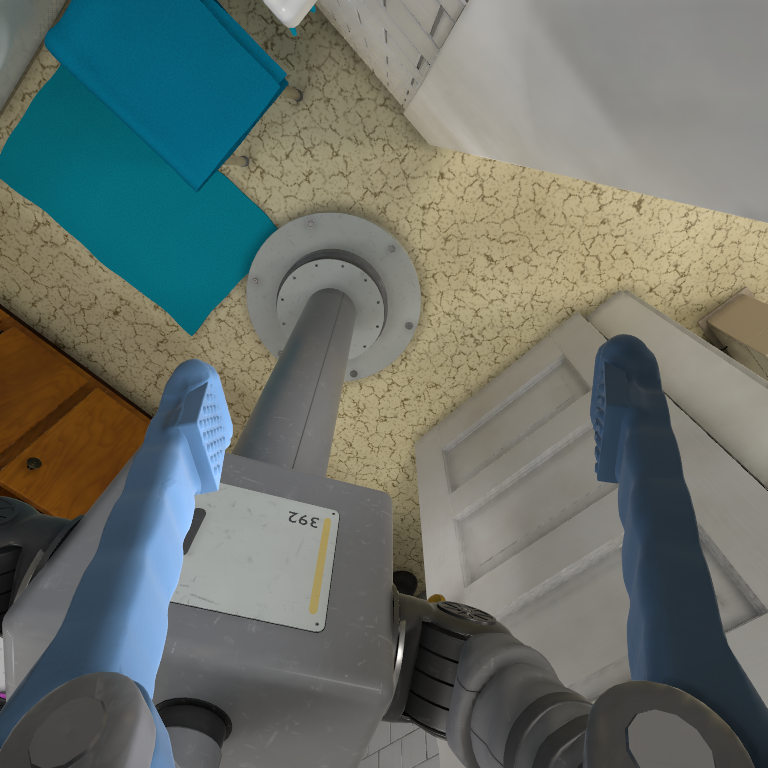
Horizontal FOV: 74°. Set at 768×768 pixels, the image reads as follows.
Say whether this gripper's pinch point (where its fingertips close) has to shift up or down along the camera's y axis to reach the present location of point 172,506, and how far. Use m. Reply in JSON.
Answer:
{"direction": "down", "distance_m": 0.029}

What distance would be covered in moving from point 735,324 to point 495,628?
4.695 feet

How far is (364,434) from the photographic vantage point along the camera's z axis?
1.83 metres

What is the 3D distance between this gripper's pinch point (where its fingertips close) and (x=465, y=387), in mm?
1588

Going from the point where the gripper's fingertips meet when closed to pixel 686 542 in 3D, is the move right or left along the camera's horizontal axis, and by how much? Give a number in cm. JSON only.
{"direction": "right", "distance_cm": 4.8}

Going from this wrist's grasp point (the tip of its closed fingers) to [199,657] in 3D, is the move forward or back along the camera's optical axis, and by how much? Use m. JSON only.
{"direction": "forward", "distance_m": 0.223}

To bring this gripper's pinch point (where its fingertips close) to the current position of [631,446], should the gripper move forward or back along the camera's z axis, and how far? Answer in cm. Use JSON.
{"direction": "back", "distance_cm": 5.9}

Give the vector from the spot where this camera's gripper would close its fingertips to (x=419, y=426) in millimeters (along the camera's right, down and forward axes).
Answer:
(120, 151, 1634)

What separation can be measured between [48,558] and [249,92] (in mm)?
939

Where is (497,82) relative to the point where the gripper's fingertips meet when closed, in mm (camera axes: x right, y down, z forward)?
(58, -172, 111)

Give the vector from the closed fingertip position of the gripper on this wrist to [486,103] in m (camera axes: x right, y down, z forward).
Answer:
(0.065, -0.198, 0.179)

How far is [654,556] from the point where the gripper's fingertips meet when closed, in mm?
101

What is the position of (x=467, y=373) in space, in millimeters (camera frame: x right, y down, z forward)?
(283, -36, 1717)

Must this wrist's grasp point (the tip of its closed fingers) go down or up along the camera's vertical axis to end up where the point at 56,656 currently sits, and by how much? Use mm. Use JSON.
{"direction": "down", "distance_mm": 43}

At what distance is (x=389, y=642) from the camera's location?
18.10 inches

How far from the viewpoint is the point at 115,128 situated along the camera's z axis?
1395 mm

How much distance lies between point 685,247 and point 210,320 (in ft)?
4.89

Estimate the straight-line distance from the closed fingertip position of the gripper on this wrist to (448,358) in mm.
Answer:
1534

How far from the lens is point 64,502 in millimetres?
1266

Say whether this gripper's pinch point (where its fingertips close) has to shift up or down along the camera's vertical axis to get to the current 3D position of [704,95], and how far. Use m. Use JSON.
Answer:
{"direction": "up", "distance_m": 0.073}
